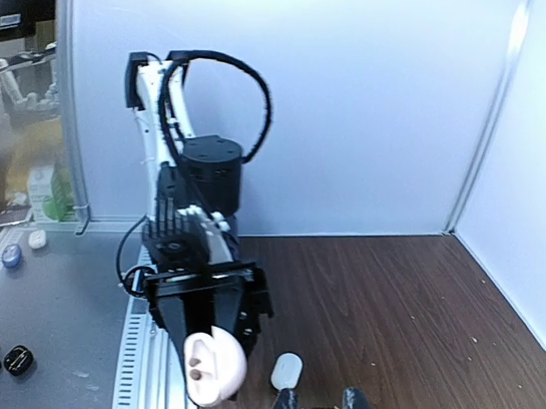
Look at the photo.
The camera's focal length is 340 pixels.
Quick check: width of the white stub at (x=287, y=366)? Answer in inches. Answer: 1.7 inches
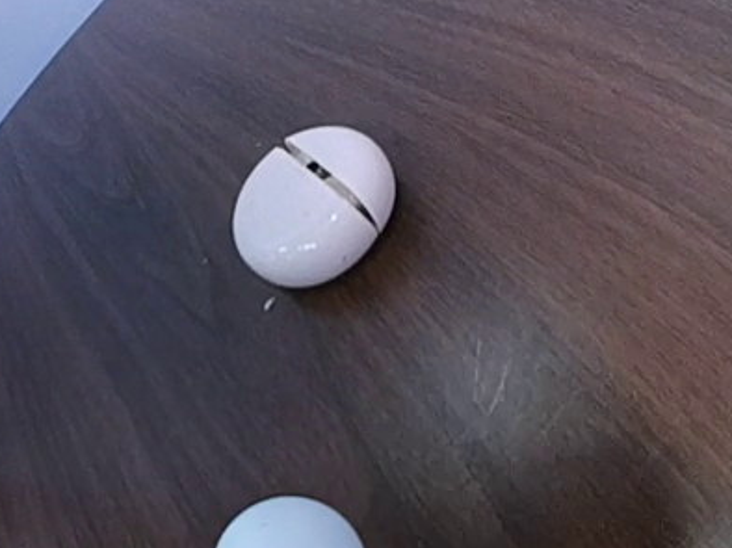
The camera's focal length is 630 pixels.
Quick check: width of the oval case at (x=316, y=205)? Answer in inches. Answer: 2.0 inches
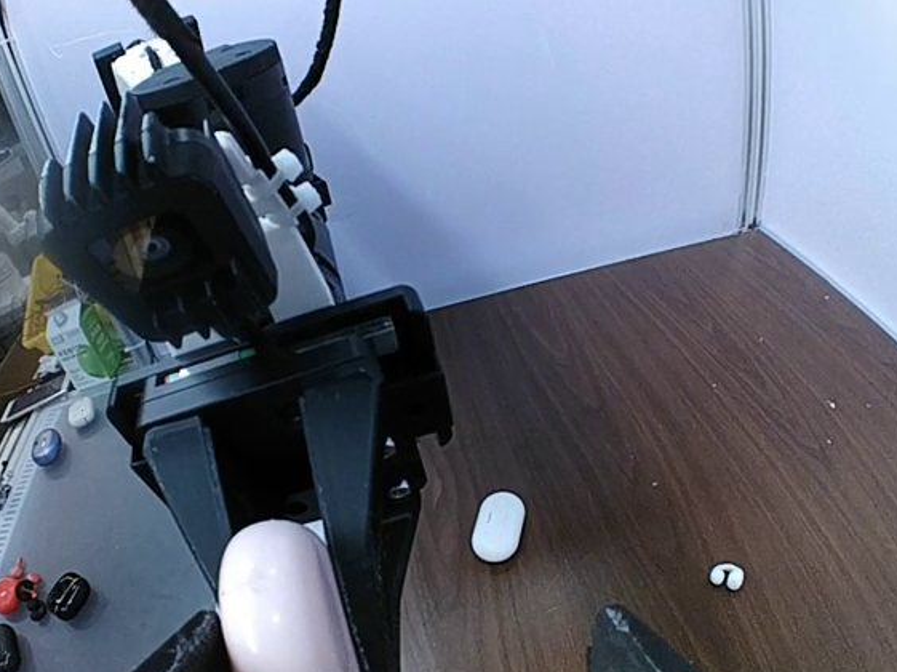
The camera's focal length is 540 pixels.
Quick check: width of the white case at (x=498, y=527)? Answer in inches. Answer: 1.7 inches
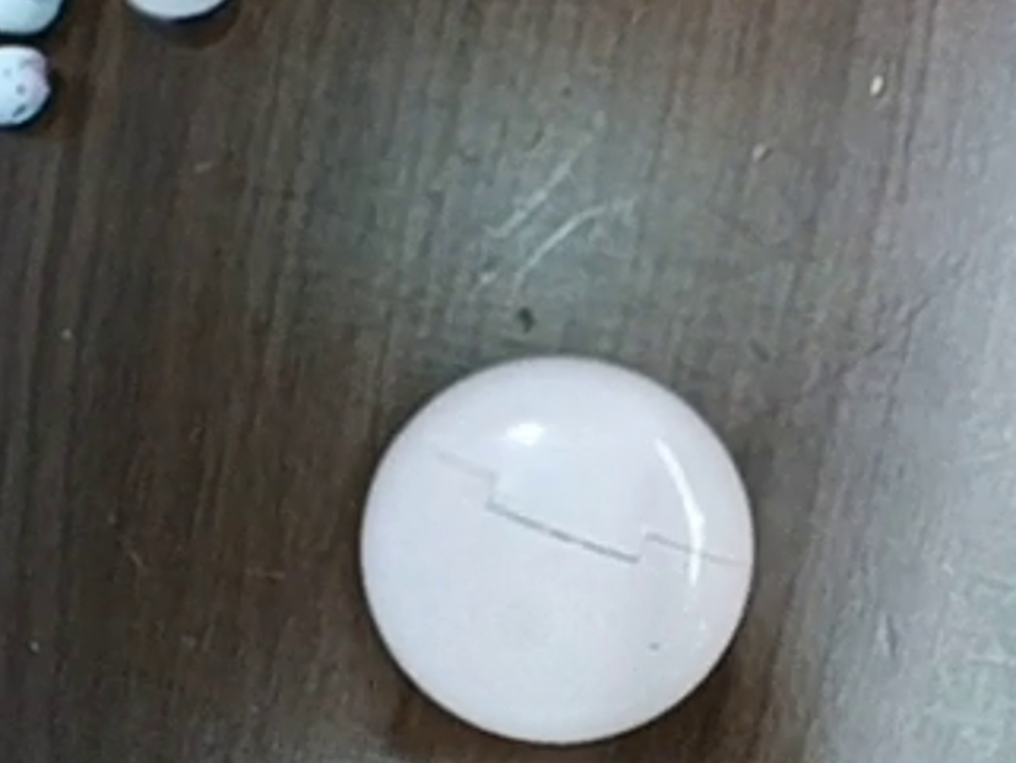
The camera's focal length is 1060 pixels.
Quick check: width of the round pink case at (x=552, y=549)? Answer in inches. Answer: 1.9 inches
